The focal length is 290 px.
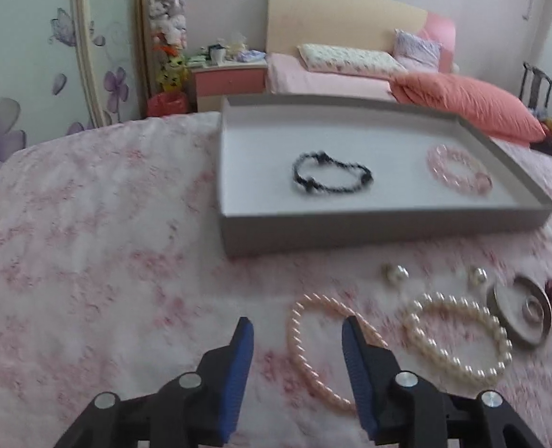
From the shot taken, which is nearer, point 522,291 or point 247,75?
point 522,291

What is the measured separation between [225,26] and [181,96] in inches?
23.58

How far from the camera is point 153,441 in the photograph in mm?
49

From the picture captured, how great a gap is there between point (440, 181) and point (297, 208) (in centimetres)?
15.8

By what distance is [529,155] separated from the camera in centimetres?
37.6

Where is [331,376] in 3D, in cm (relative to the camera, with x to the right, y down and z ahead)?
(2.7, 7.5, 12.8)

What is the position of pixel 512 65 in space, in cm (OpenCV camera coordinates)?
(227.1, -169.0, 186.5)

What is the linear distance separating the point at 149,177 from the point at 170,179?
0.079 feet

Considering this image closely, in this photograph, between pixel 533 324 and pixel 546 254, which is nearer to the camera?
pixel 533 324

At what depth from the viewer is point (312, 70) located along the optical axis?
1.535m

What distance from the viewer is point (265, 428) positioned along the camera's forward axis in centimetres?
10.9

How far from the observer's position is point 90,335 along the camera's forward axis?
13.6 centimetres

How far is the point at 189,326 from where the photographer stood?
0.480ft

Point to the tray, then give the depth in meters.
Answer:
(348,234), 0.180 meters

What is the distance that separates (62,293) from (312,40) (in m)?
2.128

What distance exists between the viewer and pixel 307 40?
5.753 feet

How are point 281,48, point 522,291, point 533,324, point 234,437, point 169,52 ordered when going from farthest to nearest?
point 281,48 → point 169,52 → point 522,291 → point 533,324 → point 234,437

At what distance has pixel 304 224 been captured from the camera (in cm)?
16.7

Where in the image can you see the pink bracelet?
[314, 348]
